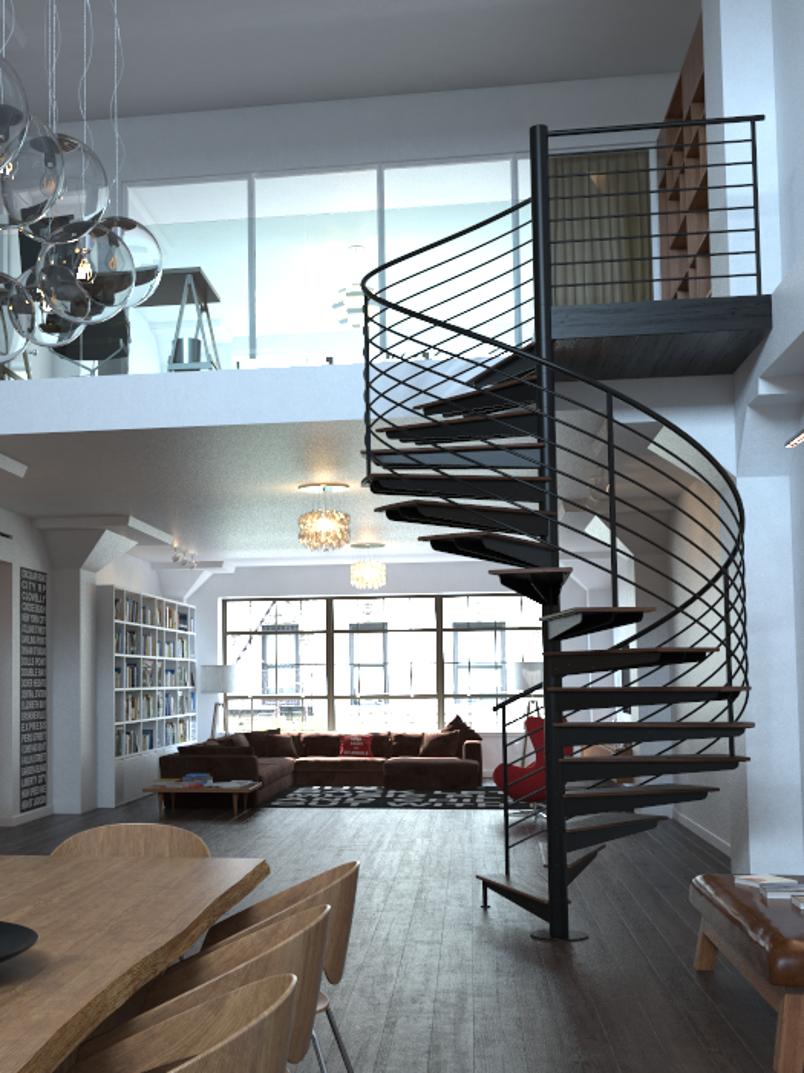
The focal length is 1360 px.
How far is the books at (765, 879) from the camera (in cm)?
587.6
